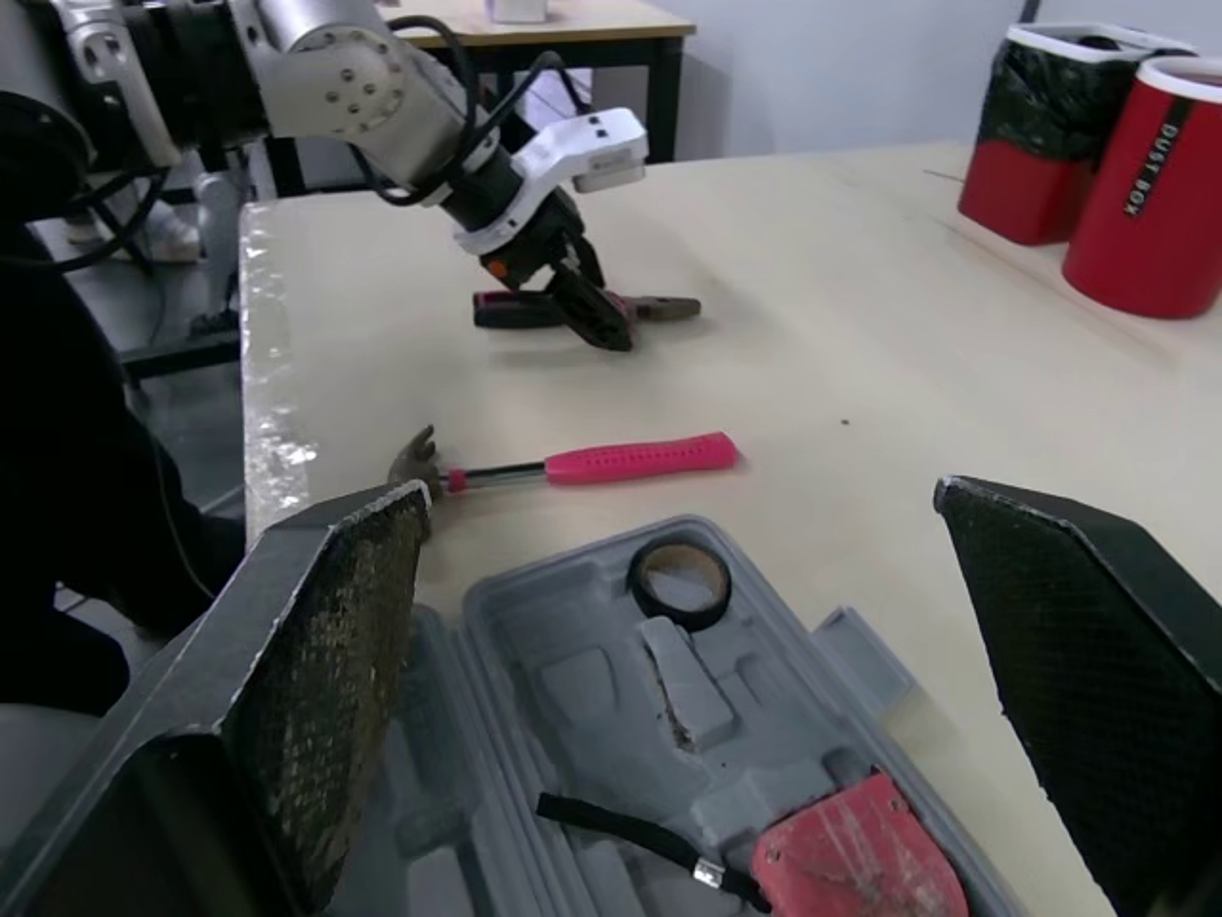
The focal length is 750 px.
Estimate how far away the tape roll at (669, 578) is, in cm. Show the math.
Actual span ≈ 4.3 cm
Opposite edges: (631, 565), (728, 599)
Span in the image = √((728 − 631)² + (599 − 565)²) = 103 px
Depth = focal length × actual span / span in the image = 750 × 4.3 / 103 = 31.3 cm
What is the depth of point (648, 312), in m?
0.488
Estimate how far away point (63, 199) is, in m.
0.314
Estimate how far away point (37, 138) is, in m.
0.293
